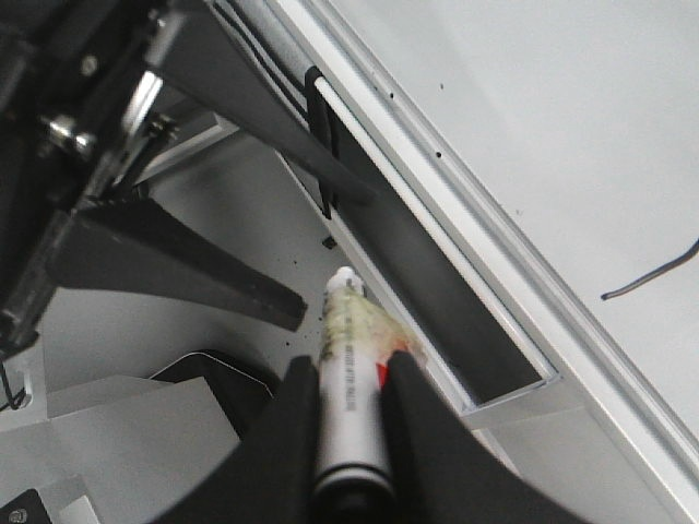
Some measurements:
the surface at column 94, row 337/the surface at column 525, row 129 farther from lens: the surface at column 94, row 337
the surface at column 133, row 417 depth estimate: 645 mm
the surface at column 389, row 428/the surface at column 210, row 128 farther from lens: the surface at column 210, row 128
farthest of the surface at column 673, row 213 and the surface at column 262, row 491: the surface at column 673, row 213
d(the surface at column 673, row 213, the surface at column 94, row 337): 1179 mm
